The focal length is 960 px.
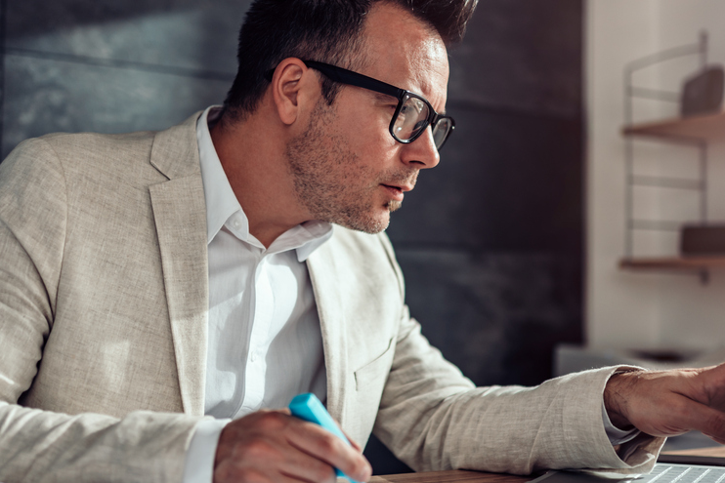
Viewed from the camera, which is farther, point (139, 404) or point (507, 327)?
point (507, 327)

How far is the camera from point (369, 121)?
1.57 m

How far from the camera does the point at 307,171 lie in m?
1.57

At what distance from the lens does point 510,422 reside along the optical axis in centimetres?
125

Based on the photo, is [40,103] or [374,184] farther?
[40,103]

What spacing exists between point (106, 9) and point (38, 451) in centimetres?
194

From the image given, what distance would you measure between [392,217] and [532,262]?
24.5 inches

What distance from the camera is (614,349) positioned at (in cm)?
348

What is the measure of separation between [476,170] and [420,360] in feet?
5.67

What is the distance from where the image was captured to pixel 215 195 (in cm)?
150

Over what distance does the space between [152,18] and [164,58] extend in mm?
116

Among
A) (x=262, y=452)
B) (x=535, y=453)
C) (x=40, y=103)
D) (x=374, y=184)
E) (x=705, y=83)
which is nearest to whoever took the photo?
(x=262, y=452)

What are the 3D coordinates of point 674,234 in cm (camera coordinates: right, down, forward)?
(117, -3, 358)

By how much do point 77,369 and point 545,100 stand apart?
2487mm

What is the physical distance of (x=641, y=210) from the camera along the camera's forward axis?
11.8ft

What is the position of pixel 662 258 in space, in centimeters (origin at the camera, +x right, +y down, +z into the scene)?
(104, 6, 330)

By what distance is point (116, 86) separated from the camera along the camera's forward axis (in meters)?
2.67

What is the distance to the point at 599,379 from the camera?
1219 millimetres

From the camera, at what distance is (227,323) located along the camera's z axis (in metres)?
1.50

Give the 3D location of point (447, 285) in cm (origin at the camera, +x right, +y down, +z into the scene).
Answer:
(28, 15, 319)

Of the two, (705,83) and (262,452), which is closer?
(262,452)

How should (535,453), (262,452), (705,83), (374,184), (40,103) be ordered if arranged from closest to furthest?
(262,452)
(535,453)
(374,184)
(40,103)
(705,83)

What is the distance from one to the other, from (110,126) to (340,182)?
1.30 meters
